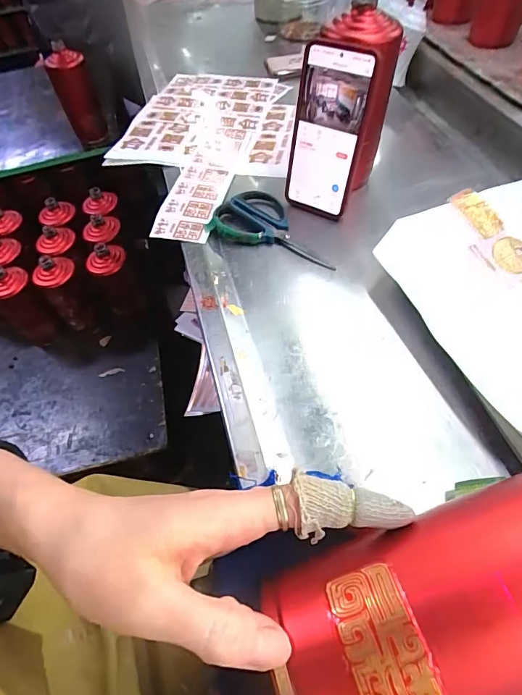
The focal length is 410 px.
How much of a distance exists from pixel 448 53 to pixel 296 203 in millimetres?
483

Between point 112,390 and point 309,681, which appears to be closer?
point 309,681

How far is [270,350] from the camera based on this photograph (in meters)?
0.397

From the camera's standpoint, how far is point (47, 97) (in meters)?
1.170

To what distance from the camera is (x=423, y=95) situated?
730 millimetres

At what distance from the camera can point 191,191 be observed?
539mm

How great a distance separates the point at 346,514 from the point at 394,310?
30.7 cm

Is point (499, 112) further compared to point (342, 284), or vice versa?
point (499, 112)

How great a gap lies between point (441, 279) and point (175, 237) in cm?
30.0

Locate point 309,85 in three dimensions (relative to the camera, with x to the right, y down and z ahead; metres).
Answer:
(0.052, -0.280, 0.439)

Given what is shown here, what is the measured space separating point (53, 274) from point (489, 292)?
2.423 ft

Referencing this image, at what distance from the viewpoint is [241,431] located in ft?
1.119

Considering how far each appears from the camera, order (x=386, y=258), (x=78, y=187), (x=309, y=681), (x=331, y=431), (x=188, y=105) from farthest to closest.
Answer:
1. (x=78, y=187)
2. (x=188, y=105)
3. (x=386, y=258)
4. (x=331, y=431)
5. (x=309, y=681)

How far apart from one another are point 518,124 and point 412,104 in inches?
9.00

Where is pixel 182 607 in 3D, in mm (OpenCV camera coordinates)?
(-30, 99, 157)

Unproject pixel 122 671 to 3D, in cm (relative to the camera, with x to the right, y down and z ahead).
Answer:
(-9.9, 23.1, 29.4)

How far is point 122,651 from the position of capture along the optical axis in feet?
0.998

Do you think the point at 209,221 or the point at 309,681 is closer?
the point at 309,681

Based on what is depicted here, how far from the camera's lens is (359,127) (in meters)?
0.435

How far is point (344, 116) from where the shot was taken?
0.440m

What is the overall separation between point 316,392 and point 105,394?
1.961ft

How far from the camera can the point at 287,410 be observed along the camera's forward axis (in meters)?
0.355

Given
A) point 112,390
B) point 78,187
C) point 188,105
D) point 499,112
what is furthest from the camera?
point 78,187
